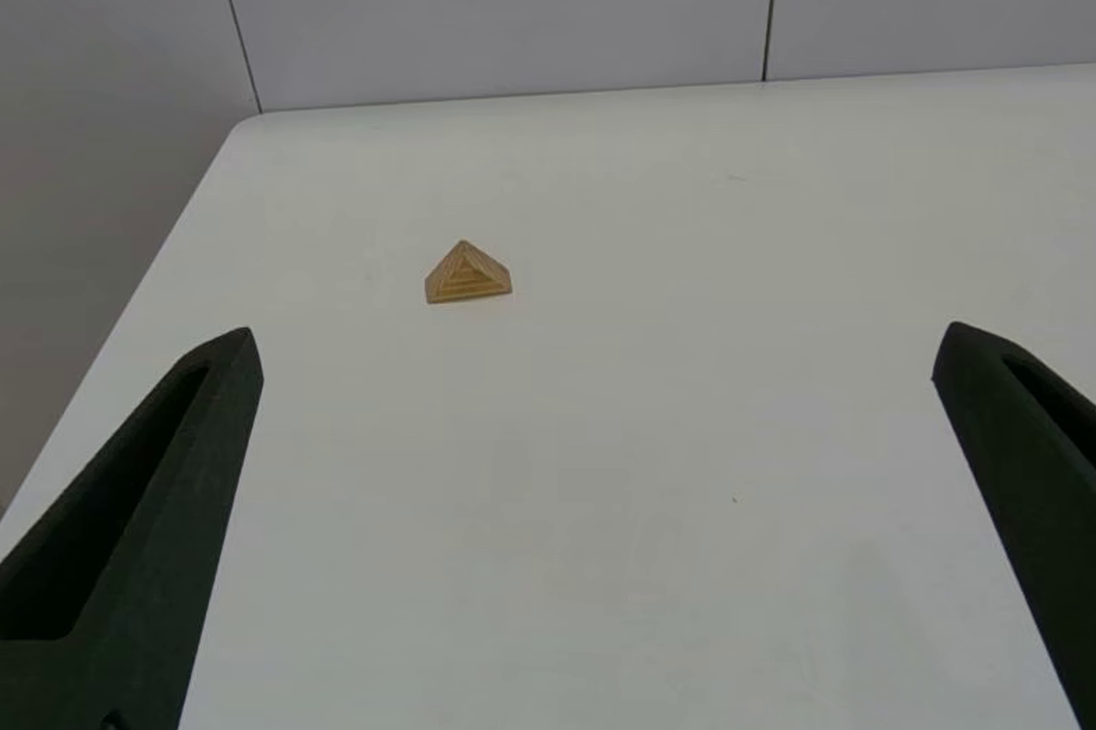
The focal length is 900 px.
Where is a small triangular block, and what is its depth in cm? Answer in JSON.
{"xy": [467, 277], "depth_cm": 50.1}
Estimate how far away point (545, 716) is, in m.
0.311
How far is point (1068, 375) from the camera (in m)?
0.428
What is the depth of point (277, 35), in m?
0.678
